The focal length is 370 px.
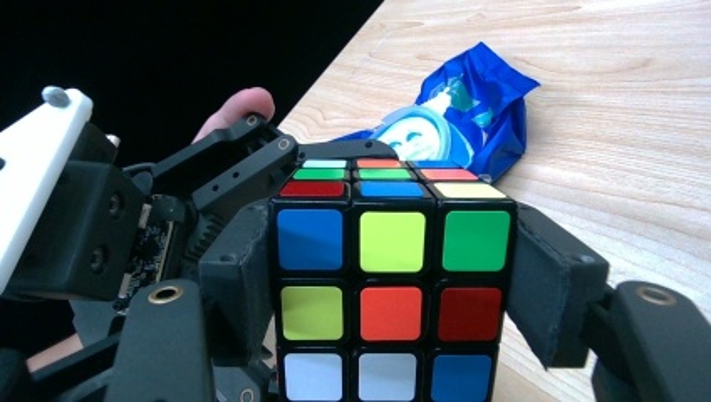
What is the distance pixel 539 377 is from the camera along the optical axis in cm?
17.7

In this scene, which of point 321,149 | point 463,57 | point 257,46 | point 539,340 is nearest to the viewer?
point 539,340

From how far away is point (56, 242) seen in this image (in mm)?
100

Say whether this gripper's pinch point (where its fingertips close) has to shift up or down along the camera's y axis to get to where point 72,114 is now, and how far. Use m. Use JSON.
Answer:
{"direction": "up", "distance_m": 0.032}

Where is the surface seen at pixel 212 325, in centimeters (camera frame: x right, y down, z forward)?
(-2.5, 2.2, 6.4)

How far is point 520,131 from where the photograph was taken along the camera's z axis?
23.9 centimetres

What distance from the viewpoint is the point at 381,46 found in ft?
1.513

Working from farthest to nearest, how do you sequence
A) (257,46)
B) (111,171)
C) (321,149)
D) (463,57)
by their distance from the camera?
(257,46)
(463,57)
(321,149)
(111,171)

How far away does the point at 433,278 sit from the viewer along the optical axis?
0.081m

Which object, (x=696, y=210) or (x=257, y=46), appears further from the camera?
(x=257, y=46)

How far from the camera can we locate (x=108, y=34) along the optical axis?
667 mm

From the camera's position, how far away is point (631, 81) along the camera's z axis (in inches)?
9.25

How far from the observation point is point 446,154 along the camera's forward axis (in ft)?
0.865

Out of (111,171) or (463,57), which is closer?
(111,171)

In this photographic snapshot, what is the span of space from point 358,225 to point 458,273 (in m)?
0.025

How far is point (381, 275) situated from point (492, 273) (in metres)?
0.025

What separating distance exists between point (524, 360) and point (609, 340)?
0.143 metres

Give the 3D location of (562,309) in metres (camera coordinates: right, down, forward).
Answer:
(0.039, 0.020, 0.067)

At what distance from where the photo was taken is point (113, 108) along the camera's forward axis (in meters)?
0.685

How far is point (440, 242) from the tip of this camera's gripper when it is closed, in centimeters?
3.4

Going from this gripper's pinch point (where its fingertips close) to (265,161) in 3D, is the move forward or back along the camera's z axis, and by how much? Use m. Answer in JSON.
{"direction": "forward", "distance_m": 0.036}

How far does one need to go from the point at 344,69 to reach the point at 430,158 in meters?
0.269

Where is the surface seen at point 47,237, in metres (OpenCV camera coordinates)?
(-0.085, 0.010, 0.100)

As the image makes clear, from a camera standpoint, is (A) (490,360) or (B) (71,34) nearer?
(A) (490,360)

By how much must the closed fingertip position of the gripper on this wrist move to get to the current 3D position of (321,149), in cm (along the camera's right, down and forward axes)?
(-2.4, -3.2, 5.2)

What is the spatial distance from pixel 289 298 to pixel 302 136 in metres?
0.385

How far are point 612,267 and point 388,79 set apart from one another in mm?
296
